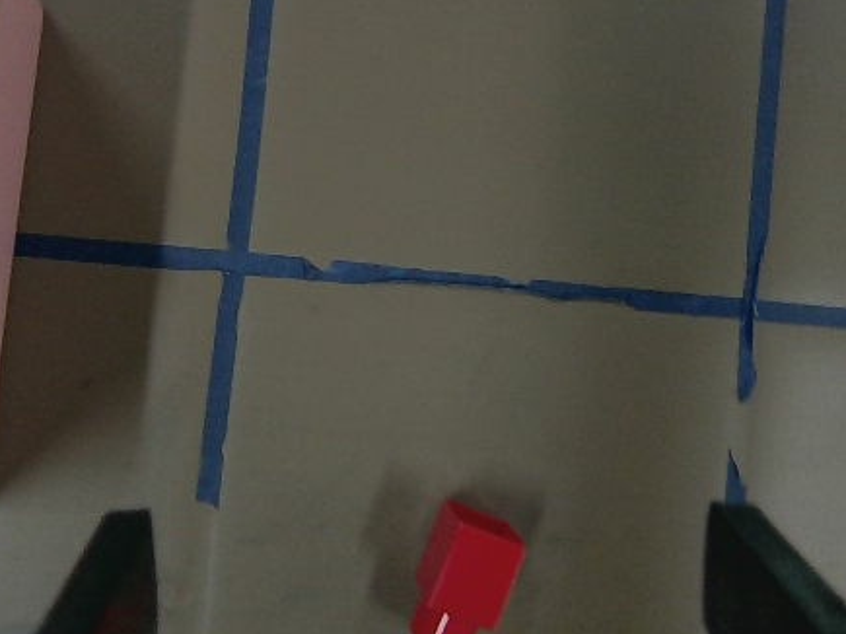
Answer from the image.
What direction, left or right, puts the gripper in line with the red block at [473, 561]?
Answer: That's right.
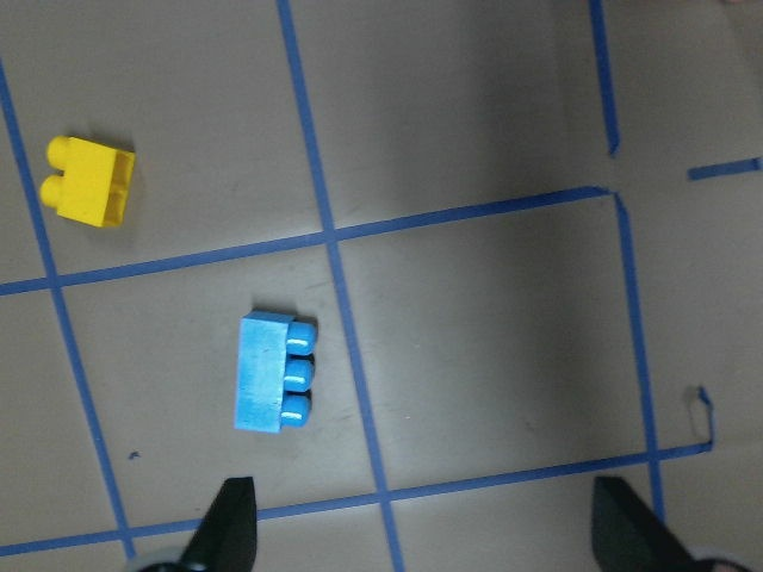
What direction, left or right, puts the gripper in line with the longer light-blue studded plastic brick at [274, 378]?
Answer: That's left.
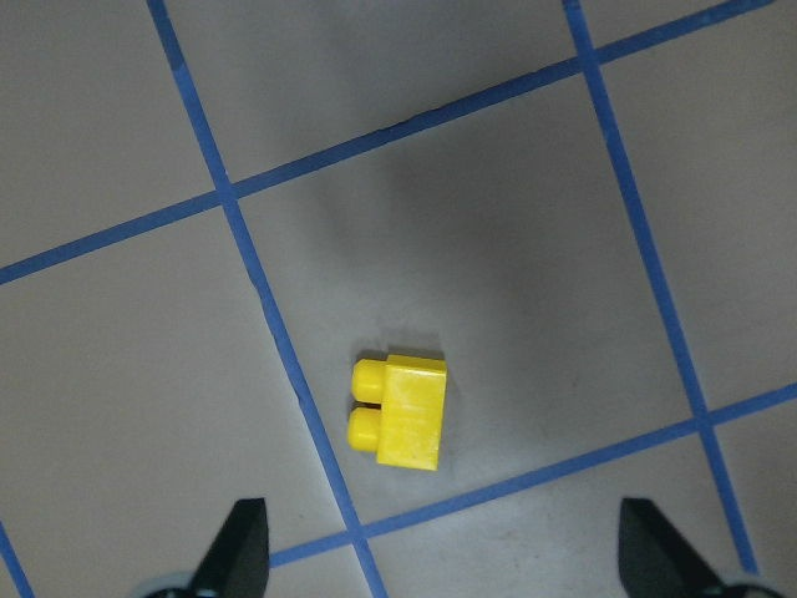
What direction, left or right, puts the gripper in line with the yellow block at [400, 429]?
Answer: That's left.
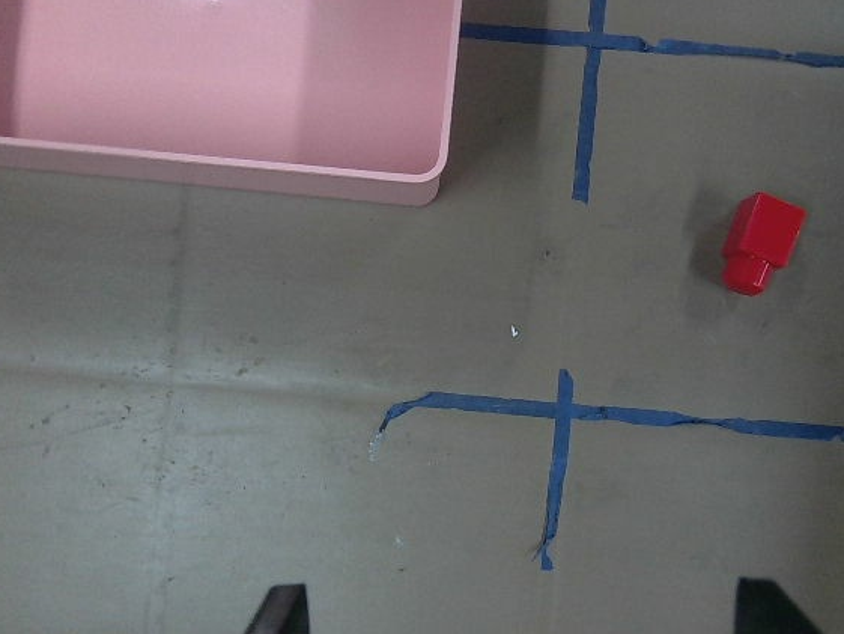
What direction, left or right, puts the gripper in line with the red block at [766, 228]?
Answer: That's right.
